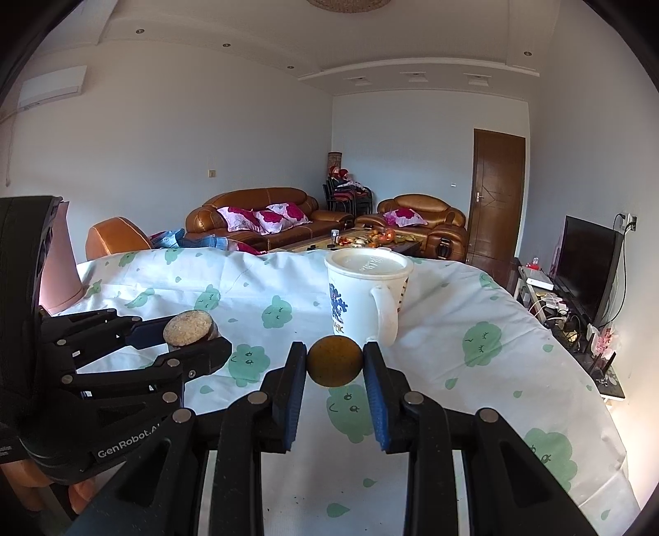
**What's the depth to pixel (465, 435)? Use a full sentence.**
As far as I can tell, pixel (465, 435) is 0.2 ft from the camera.

**From this vantage point, how far off is pixel (449, 235)? Use a full sentence.**
In this image, the depth of pixel (449, 235) is roughly 9.4 ft.

**depth from camera for pixel (533, 240)
Use a full sentence.**
Seen from the camera, pixel (533, 240) lies at a depth of 8.5 ft.

**Am I right that pixel (164, 199) is closer to the camera than pixel (287, 409), or not? Write 1 for yes and 0 for no.**
0

